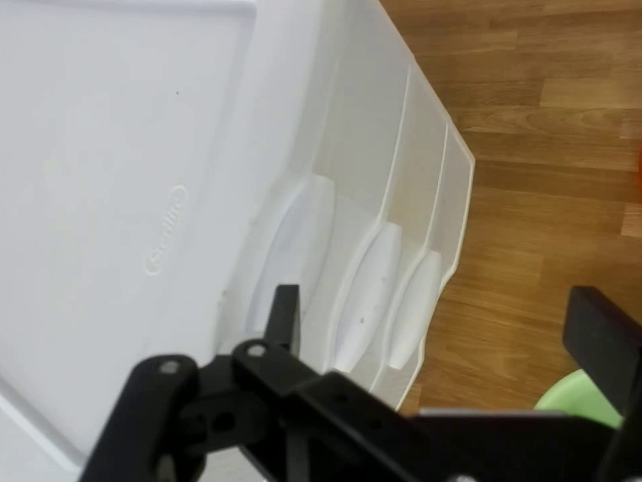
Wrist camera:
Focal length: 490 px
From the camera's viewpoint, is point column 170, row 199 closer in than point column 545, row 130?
Yes
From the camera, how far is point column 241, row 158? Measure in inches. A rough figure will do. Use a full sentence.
Point column 241, row 158 is at a depth of 8 inches.
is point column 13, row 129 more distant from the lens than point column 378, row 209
Yes
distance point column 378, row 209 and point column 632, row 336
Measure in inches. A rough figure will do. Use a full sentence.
The estimated distance from point column 632, row 336 to point column 378, row 209 is 6 inches.
